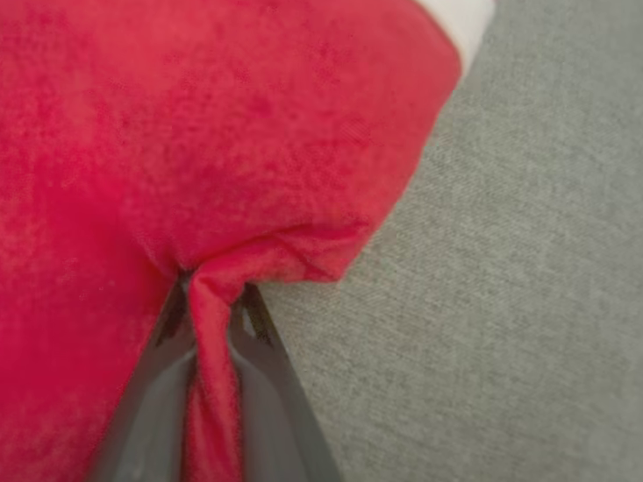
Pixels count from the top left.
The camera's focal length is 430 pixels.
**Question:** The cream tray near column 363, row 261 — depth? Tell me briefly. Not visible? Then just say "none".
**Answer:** none

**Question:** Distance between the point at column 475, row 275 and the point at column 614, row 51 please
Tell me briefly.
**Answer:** The distance is about 10.2 cm.

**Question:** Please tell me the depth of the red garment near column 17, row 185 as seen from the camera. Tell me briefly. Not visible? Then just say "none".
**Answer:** 9.1 cm or so.

